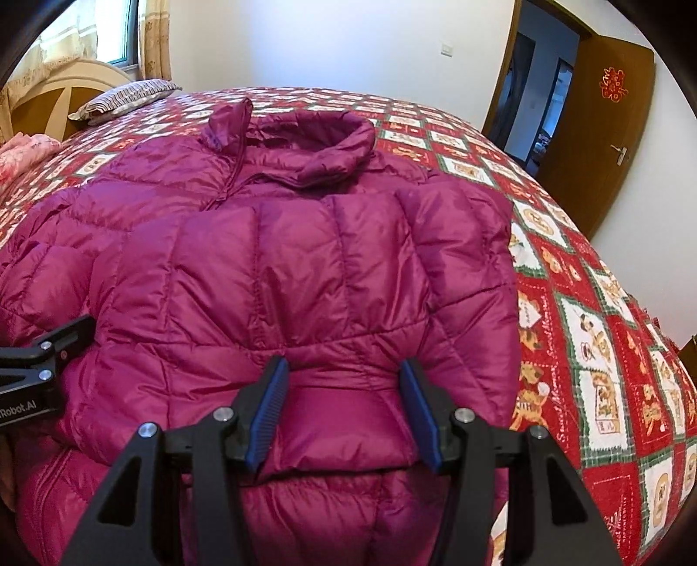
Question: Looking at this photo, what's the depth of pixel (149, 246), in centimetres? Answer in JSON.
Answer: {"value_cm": 12.2}

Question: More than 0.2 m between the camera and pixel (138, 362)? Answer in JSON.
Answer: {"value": false}

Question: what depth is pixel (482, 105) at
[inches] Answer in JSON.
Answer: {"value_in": 57.4}

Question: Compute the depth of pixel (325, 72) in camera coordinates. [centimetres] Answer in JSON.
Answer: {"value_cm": 145.2}

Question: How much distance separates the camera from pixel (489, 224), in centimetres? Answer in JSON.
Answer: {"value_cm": 14.4}

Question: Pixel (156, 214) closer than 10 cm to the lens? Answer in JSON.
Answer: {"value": false}

